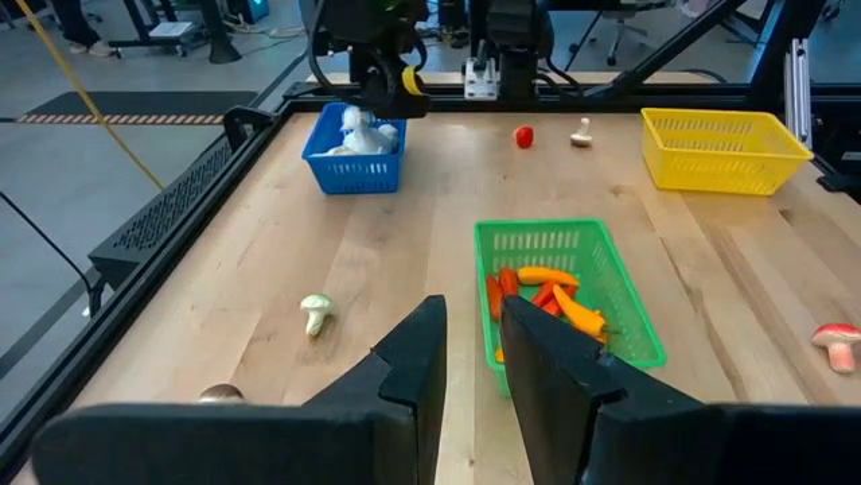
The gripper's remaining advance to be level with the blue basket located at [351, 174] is 40 cm.
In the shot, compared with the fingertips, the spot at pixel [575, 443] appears lower.
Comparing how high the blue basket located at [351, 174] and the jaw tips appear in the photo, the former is higher.
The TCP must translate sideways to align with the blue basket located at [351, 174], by 11 cm to the left.
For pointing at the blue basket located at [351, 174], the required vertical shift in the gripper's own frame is down.
